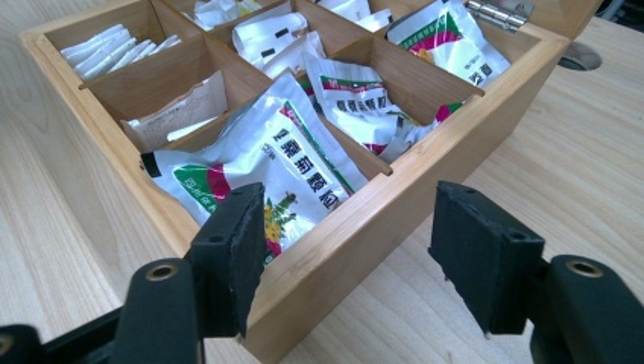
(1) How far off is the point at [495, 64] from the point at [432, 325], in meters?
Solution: Close to 0.157 meters.
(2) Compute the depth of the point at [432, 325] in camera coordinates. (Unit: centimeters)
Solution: Somewhere near 16.8 centimeters.
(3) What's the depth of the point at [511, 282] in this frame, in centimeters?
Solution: It's 6.7 centimeters away.
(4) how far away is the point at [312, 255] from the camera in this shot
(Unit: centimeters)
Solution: 11.1 centimeters.
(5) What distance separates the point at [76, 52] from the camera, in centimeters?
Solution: The depth is 19.3 centimeters.
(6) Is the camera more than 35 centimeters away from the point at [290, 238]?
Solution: no
